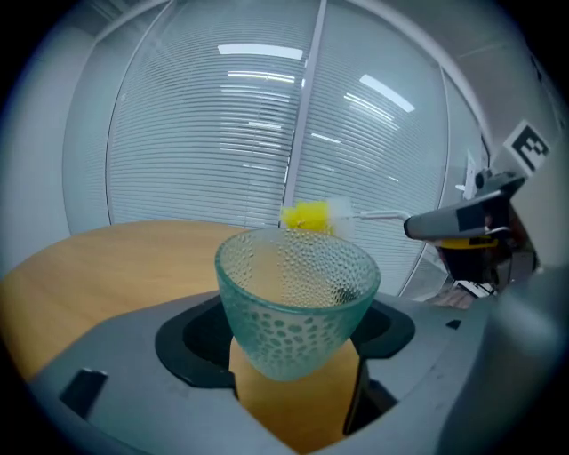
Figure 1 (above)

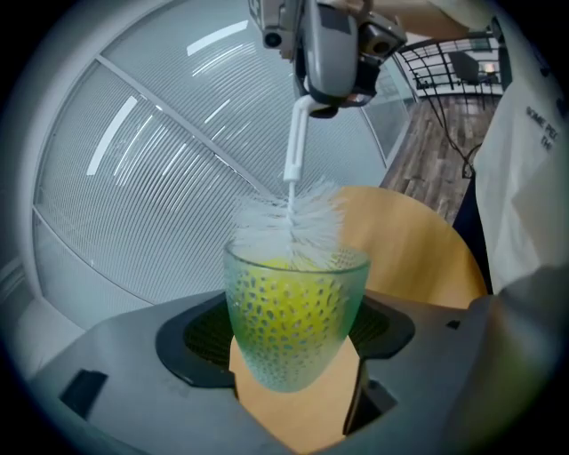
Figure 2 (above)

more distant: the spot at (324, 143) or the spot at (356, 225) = the spot at (324, 143)
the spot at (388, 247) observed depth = 10.0 in
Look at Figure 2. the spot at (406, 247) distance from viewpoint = 8.9 in
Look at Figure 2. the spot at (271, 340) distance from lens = 2.1 in
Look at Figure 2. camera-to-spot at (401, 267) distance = 8.5 in
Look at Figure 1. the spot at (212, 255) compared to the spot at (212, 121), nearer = the spot at (212, 255)
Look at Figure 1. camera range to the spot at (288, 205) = 20.9 in
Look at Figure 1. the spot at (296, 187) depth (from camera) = 20.8 in
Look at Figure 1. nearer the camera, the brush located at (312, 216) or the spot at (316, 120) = the brush located at (312, 216)
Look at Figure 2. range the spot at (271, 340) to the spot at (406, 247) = 12.4 in
